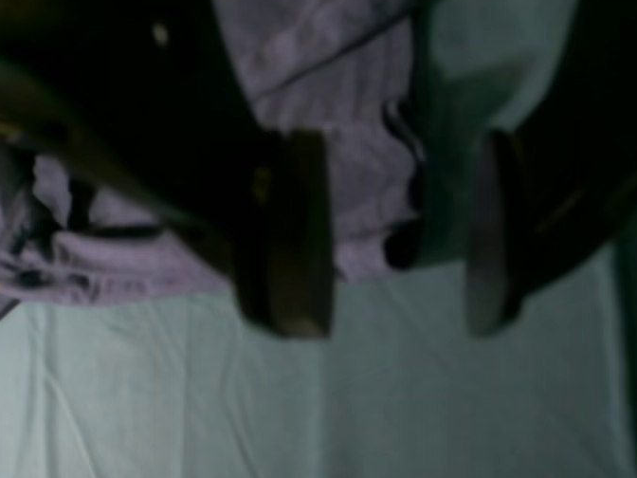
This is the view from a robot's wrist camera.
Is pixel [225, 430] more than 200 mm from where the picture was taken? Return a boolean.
True
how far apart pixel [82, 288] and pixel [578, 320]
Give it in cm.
Roughly 43.1 cm
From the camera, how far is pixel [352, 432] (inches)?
Roughly 9.8 in
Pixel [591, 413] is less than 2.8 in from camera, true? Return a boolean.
False
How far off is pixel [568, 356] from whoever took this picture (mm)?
Roughly 175 mm
